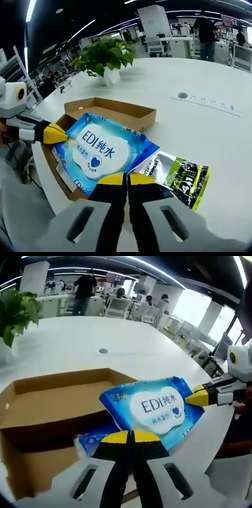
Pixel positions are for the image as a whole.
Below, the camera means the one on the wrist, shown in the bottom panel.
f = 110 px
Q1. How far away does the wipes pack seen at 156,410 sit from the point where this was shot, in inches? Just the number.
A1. 6.1

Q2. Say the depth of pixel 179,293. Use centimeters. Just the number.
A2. 363.2

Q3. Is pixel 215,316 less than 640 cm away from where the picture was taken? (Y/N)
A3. Y

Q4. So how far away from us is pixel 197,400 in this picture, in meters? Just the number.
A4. 0.172

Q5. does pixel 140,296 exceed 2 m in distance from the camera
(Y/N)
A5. Y

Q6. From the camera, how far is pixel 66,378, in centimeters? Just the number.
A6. 27.0

